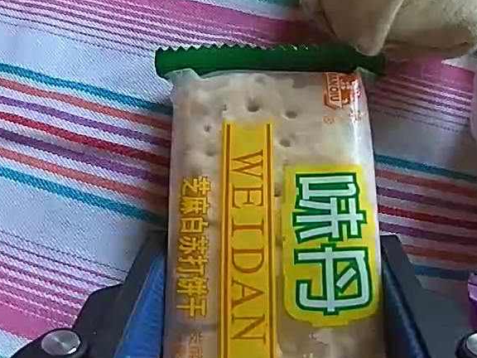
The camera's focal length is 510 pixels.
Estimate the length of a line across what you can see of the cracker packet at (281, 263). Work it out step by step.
Real size ≈ 4.6 cm
Edges: (168, 263), (379, 263)
Size in the image = 379 - 168 = 211 px
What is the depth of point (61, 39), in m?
0.144
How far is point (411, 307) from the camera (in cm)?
8.9
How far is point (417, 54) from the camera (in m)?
0.139
